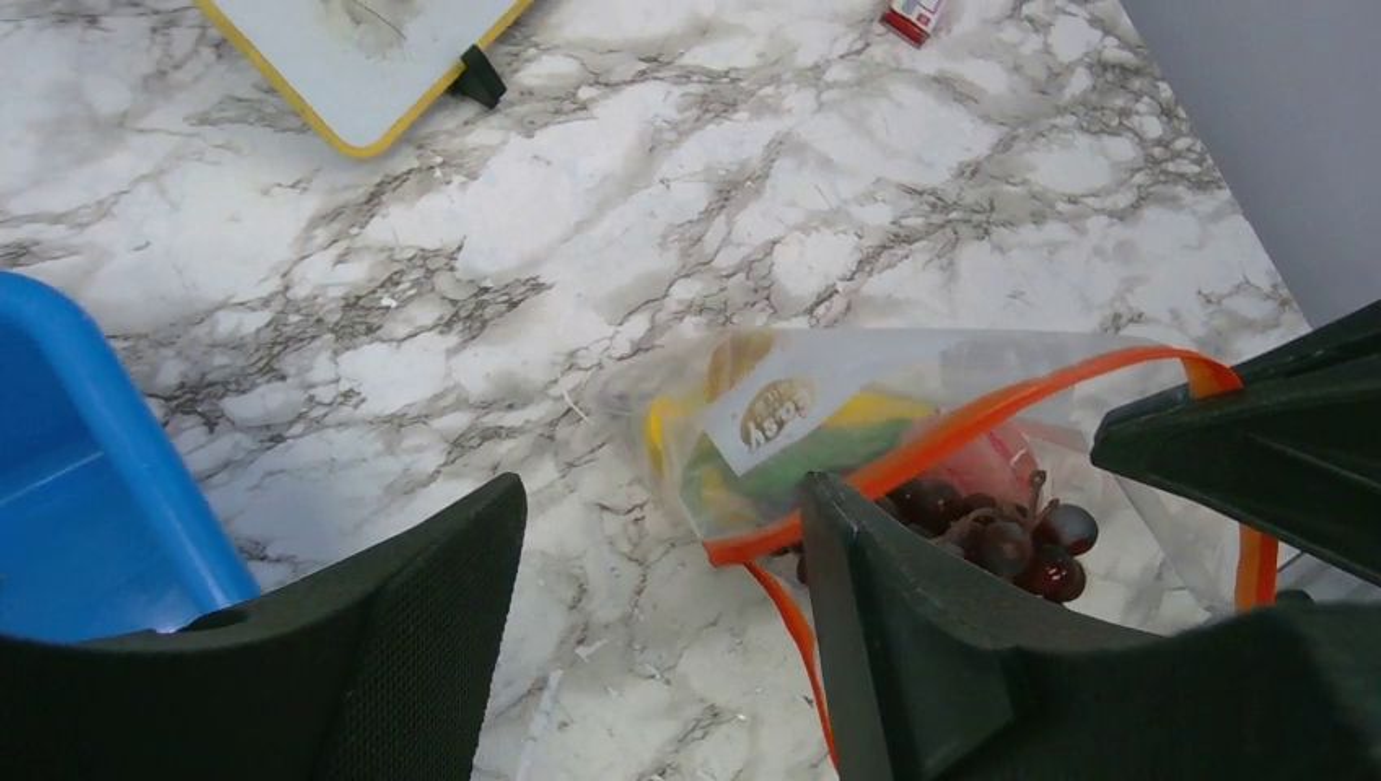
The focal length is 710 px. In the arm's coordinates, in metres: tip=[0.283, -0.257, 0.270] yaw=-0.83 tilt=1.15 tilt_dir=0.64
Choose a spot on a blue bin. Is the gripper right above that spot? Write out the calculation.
Blue bin: at (122, 565)
Spot straight below the gripper: (574, 552)
Error right in the picture: about -0.213 m
Error up in the picture: about -0.010 m
Picture right, in the arm's axes = (cos(yaw), sin(yaw)) = (cos(-0.83), sin(-0.83)) = (0.675, -0.738)
Picture up, in the arm's axes = (-sin(yaw), cos(yaw)) = (0.738, 0.675)
Move = error right * picture right + error up * picture up = -0.213 * (0.675, -0.738) + (-0.010) * (0.738, 0.675) = (-0.151, 0.150) m
New position = tip + move = (0.283, -0.257) + (-0.151, 0.150) = (0.132, -0.107) m
Distance to move = sqrt((-0.151)^2 + 0.150^2) = 0.213 m
Lined up (within 0.02 m)? 0.213 >= 0.02, so no
